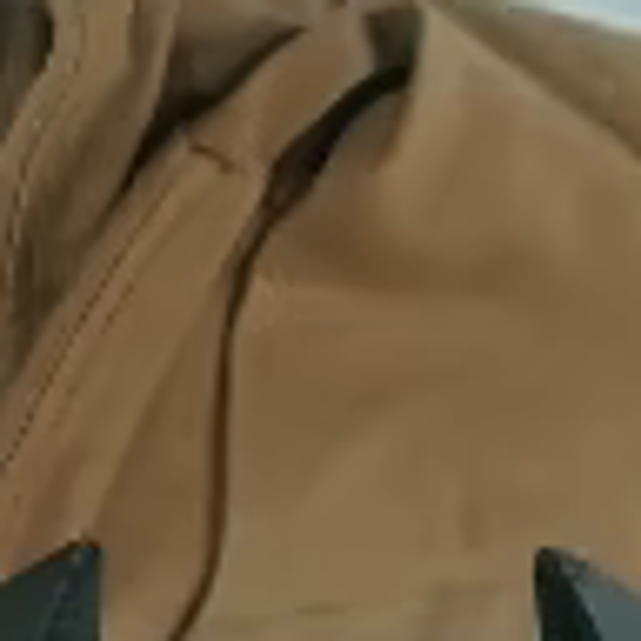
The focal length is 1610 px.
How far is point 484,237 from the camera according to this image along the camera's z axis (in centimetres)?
36.2

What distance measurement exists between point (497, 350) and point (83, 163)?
11.9 centimetres

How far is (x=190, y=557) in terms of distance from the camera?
0.350 meters

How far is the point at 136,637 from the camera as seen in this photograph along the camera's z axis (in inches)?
13.82

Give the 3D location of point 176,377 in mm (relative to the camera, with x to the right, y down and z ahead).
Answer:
(-30, 12, 338)

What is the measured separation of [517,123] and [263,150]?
6.5 centimetres

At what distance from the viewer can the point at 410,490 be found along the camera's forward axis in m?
0.378

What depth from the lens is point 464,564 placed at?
0.397 meters

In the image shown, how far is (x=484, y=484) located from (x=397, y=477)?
28 millimetres

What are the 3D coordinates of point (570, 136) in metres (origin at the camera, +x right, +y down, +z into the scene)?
(0.058, -0.042, 0.369)

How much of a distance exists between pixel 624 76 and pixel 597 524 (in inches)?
4.53

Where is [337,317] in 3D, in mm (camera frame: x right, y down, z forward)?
(4, -1, 353)

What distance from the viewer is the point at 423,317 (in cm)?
36.7

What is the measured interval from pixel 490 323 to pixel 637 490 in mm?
74

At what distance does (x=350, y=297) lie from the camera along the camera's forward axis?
0.353m

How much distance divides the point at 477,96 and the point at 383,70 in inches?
0.85

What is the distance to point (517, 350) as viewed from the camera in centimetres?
38.6

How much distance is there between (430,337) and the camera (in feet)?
1.213
